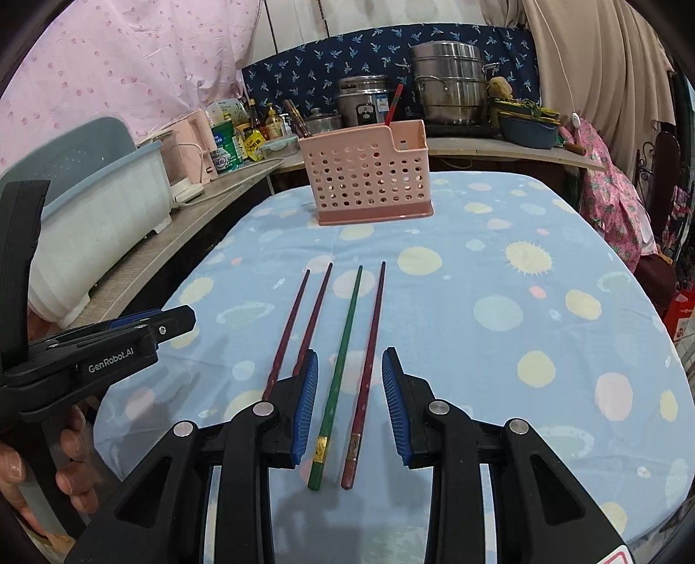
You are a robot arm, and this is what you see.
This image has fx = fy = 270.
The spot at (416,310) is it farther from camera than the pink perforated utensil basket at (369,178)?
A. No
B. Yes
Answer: A
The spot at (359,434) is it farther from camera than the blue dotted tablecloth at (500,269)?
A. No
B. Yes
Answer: A
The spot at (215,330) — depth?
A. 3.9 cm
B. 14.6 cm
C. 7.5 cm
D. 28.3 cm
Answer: D
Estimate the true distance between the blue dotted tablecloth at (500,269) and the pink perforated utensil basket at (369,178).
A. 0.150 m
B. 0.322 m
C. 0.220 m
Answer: C
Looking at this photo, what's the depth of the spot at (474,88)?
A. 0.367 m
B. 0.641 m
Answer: B
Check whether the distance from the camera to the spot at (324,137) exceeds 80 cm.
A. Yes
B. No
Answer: B
